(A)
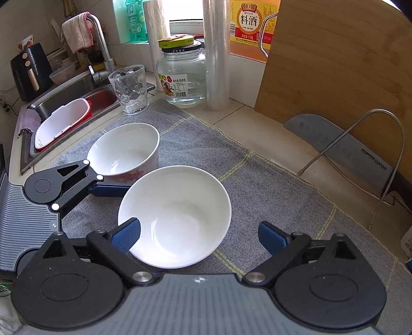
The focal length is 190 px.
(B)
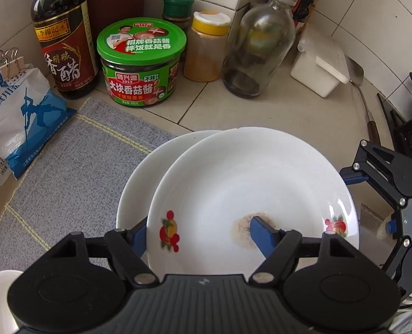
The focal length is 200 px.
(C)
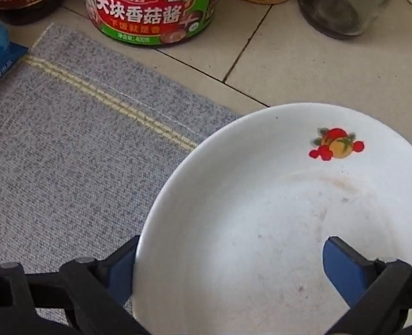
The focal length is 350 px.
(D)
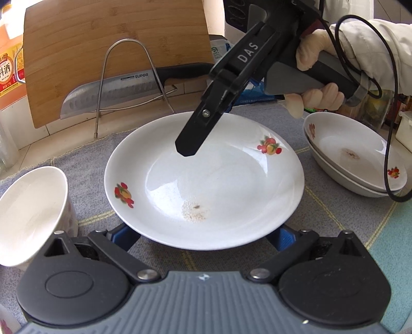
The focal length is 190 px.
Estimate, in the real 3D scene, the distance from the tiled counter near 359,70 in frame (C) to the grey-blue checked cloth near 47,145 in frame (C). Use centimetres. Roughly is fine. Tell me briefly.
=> About 23 cm, straight-line.
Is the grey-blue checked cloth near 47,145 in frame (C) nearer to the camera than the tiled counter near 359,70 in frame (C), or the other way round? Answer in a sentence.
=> It's the grey-blue checked cloth.
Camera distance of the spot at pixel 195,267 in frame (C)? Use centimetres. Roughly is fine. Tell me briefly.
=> Maybe 15 cm.
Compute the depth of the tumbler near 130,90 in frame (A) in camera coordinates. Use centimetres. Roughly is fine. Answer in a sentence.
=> That's 35 cm.
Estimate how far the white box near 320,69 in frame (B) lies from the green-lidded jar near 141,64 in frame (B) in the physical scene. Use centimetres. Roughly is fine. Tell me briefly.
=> Somewhere around 30 cm.
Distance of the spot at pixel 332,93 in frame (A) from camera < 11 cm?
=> no
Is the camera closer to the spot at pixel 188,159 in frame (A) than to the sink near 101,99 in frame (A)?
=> yes
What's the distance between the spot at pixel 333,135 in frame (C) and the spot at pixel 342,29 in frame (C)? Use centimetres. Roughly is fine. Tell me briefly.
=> 13 cm or so.
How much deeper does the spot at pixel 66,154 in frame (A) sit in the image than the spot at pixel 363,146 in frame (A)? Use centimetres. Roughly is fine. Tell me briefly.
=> Roughly 14 cm farther from the camera.
